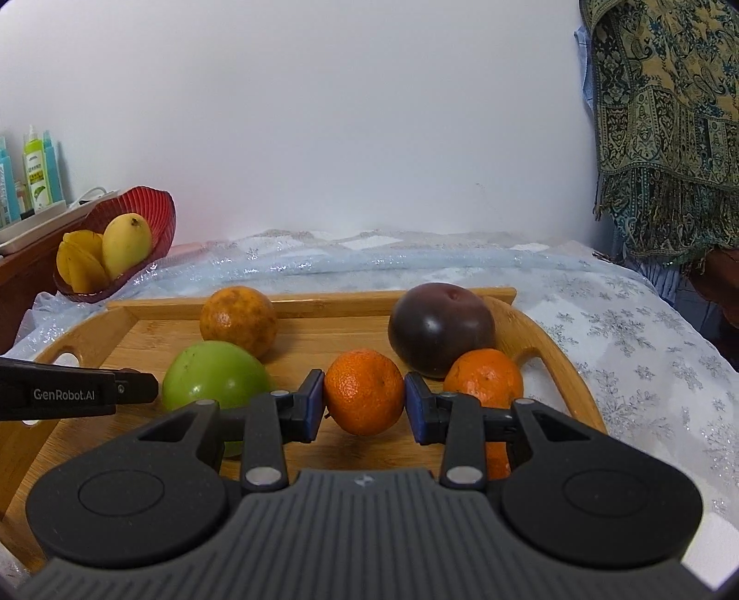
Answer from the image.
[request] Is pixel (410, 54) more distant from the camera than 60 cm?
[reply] no
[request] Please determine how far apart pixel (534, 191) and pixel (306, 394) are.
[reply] My estimate is 57.8 cm.
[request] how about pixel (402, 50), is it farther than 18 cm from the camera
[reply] yes
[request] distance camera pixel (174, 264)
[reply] 38.7 cm or so.
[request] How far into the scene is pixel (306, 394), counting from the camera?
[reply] It's roughly 11.1 cm from the lens.
